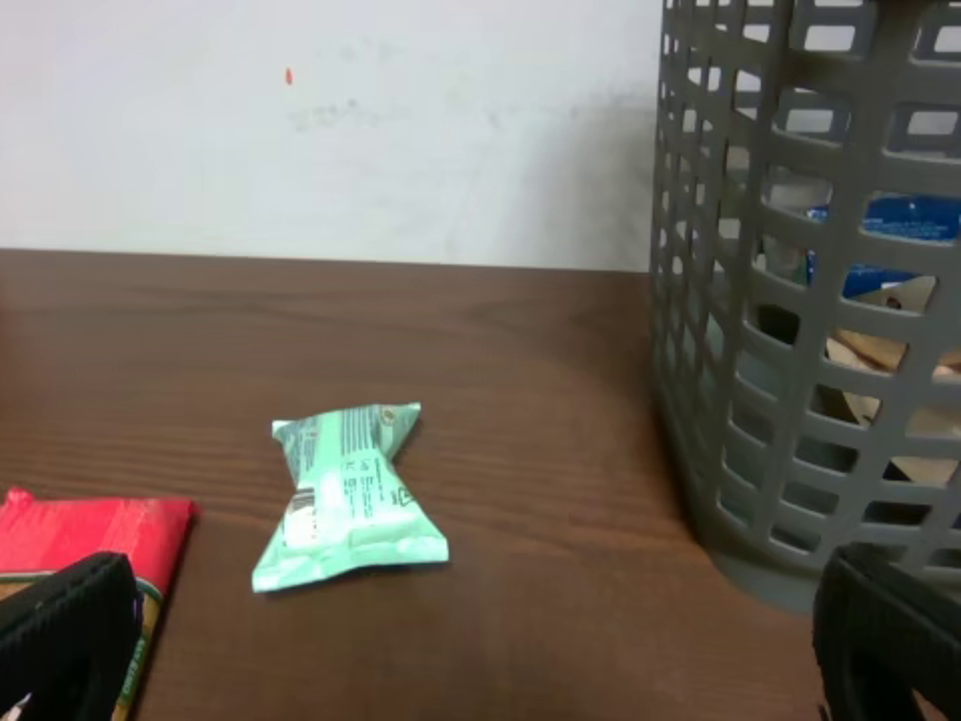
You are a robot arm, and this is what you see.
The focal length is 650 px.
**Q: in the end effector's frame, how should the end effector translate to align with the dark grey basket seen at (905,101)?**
Right by 0.119 m, up by 0.060 m

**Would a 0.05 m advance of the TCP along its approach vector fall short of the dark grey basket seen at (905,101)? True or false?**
True

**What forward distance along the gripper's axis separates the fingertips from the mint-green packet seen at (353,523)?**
0.164 m

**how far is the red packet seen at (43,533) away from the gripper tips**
0.278 m

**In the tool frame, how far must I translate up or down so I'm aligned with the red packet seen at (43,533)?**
Down by 0.131 m

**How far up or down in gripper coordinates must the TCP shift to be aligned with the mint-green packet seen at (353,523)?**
Down by 0.125 m

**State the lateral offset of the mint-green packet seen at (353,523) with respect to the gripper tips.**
Left by 0.041 m

